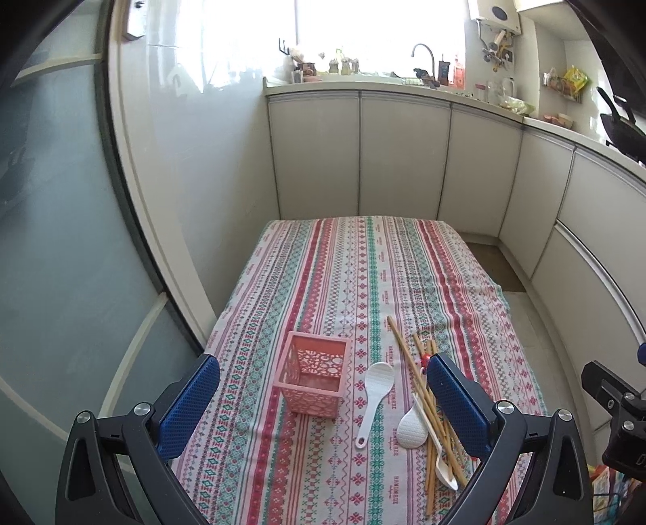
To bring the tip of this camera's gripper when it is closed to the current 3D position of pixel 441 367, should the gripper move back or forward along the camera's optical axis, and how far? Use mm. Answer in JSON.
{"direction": "back", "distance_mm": 37}

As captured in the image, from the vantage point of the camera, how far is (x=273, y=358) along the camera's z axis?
1.269 feet

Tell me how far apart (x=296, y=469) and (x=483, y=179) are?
51.07 inches

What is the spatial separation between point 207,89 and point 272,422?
2.549 feet

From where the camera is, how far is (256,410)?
318mm

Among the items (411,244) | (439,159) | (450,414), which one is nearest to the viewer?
(450,414)

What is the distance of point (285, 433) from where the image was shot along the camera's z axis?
293mm

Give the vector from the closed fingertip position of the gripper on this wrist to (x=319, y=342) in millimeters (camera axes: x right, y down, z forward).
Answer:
(-6, 38, 170)

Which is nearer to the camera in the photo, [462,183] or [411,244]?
[411,244]

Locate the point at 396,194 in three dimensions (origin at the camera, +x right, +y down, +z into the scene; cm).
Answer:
(34.2, -42.0, 109.0)

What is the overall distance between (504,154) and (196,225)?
1.308 metres

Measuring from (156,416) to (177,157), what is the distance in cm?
57.3

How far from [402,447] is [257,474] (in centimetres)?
19.6

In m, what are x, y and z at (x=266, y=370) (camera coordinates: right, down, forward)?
(-0.091, 0.137, 0.370)

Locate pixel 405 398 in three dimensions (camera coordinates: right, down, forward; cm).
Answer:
(12.0, 17.1, 32.8)

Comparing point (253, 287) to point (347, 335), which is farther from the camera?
point (253, 287)

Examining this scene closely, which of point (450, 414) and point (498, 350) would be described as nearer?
point (450, 414)

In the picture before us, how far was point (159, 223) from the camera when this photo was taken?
0.287 m

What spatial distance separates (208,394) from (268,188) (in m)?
1.088

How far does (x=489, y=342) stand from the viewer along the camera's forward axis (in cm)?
38.3

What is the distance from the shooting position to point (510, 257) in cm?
104.2

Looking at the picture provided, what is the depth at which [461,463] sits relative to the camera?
9.30 inches

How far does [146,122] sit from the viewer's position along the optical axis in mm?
213

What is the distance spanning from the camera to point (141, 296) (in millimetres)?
282

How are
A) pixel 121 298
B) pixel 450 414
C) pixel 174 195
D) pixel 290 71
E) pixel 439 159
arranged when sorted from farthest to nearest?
pixel 290 71 → pixel 439 159 → pixel 174 195 → pixel 121 298 → pixel 450 414

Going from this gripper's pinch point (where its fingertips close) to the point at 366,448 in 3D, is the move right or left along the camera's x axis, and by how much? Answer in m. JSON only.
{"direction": "right", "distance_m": 0.057}

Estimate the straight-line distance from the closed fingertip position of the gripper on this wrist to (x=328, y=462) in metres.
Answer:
0.237
